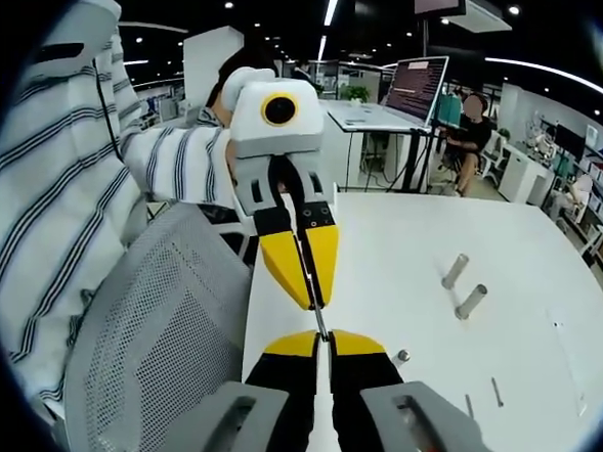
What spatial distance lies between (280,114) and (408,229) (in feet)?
1.239

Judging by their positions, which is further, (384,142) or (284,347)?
(384,142)

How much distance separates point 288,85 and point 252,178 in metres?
0.076

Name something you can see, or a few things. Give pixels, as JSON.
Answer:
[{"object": "cotter pin", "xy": [318, 311]}]

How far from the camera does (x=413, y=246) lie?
377 millimetres

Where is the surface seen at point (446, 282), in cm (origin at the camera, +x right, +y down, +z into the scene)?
(23.8, 9.1, 29.0)

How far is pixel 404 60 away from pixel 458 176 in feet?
5.085

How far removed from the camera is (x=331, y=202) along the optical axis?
5.95 inches

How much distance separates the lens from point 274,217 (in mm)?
138

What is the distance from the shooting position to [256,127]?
150mm

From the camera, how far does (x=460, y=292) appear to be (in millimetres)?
280

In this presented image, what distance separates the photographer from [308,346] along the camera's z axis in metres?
0.090

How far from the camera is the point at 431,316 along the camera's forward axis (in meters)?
0.255

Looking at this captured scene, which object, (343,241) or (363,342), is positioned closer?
(363,342)

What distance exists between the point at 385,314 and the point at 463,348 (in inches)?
5.27

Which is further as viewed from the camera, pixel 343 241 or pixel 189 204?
pixel 343 241

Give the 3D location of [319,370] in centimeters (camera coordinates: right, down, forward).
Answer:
(1.9, 16.6, 21.0)

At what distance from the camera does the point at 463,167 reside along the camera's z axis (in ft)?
5.121
